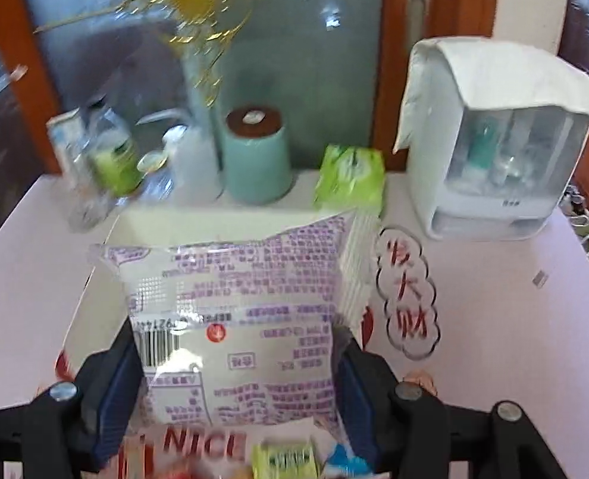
Comparing the spot at x=517, y=309 with the spot at x=370, y=448, the object at greater depth is the spot at x=517, y=309.
Out of the spot at x=178, y=171 and the spot at x=455, y=190, closest to the camera is the spot at x=455, y=190.
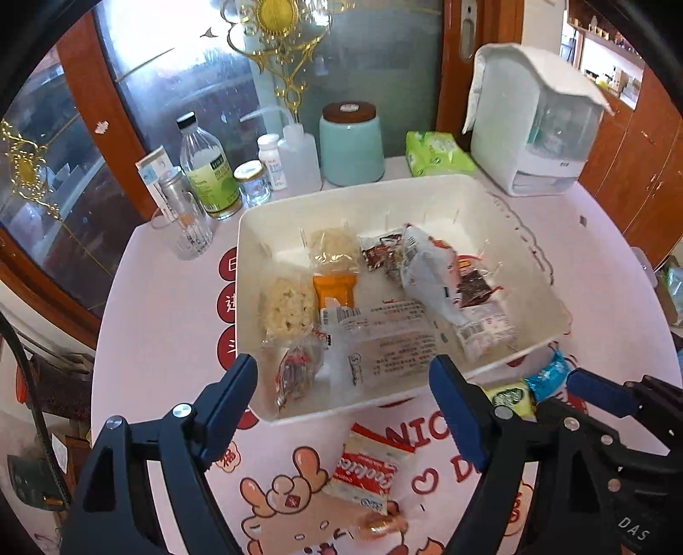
Out of the spot at x=529, y=256 and the spot at x=287, y=100, closest to the camera is the spot at x=529, y=256.
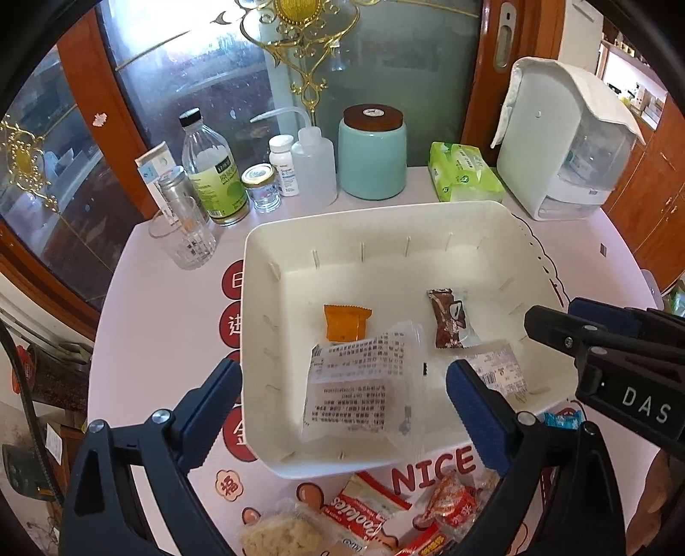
Out of the spot at x=344, y=262 and the spot at x=149, y=453, closest to the camera is the spot at x=149, y=453.
